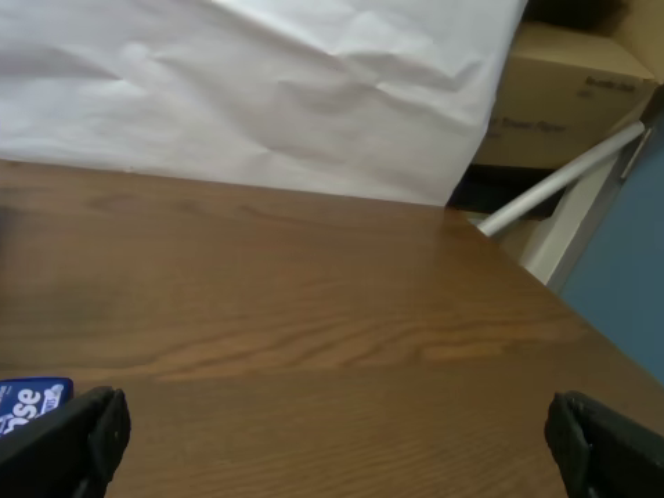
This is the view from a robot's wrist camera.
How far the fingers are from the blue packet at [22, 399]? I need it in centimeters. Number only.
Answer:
23.3
